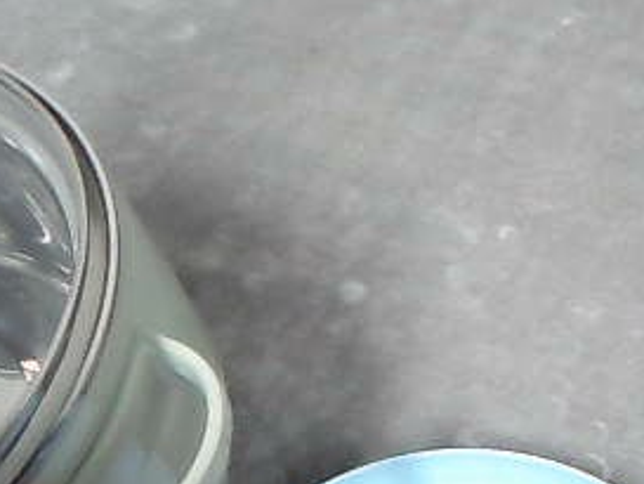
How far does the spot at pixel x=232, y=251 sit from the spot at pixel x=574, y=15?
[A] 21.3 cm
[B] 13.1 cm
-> [A]
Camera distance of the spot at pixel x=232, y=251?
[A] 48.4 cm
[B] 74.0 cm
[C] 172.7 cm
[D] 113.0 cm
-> [A]
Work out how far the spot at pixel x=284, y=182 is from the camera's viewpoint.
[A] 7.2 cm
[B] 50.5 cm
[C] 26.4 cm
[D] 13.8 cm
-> [B]
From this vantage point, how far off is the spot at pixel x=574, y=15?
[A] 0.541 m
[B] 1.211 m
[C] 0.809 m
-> [A]
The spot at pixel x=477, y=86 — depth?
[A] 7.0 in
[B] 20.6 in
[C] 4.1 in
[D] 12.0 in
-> [B]
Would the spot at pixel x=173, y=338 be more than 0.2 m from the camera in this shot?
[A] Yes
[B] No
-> [A]
